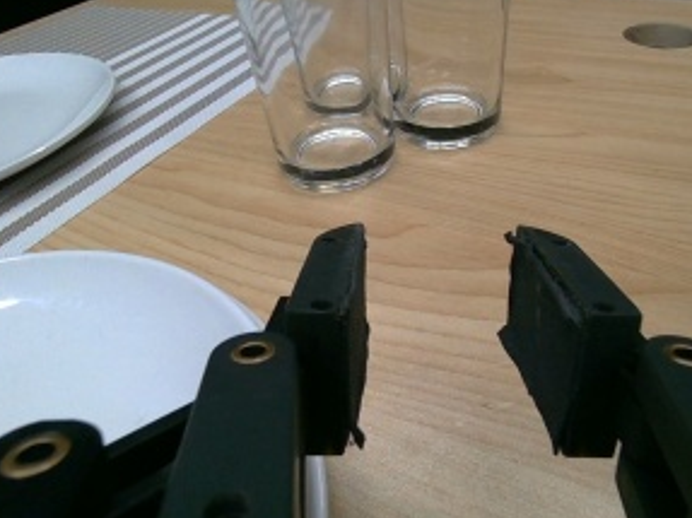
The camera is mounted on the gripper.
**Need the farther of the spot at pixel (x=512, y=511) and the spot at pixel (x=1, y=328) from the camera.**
The spot at pixel (x=1, y=328).

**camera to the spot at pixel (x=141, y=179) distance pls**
27.4 cm.

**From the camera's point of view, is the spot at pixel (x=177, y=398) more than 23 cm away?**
No.

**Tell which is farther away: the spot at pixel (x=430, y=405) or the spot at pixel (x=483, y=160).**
The spot at pixel (x=483, y=160).

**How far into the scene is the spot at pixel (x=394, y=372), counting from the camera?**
16.4 cm.

